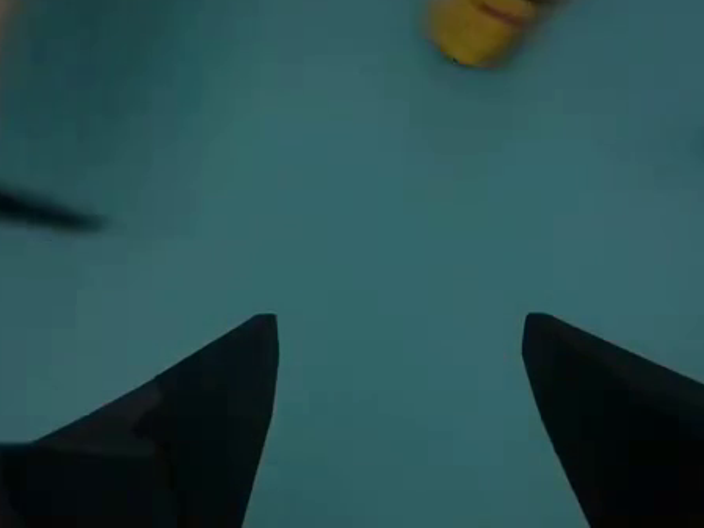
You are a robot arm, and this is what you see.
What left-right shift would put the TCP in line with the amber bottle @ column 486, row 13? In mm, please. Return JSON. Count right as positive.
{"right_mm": 60}
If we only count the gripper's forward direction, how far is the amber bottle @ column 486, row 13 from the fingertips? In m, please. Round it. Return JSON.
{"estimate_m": 0.21}
